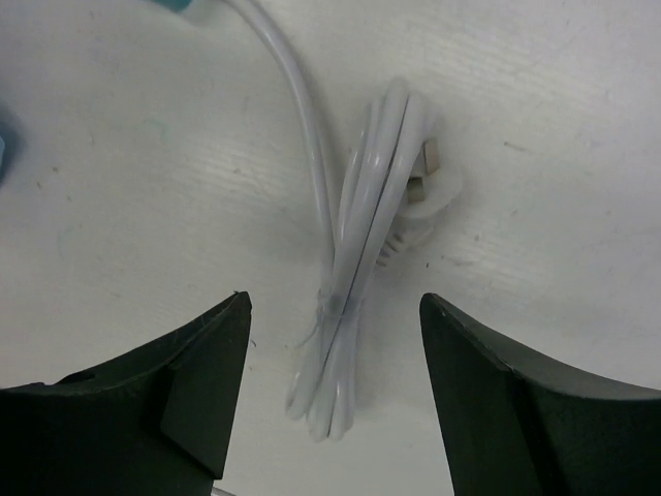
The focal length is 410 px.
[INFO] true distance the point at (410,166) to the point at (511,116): 49mm
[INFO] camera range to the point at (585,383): 69mm
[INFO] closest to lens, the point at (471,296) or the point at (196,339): the point at (196,339)
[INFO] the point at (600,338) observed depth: 200mm
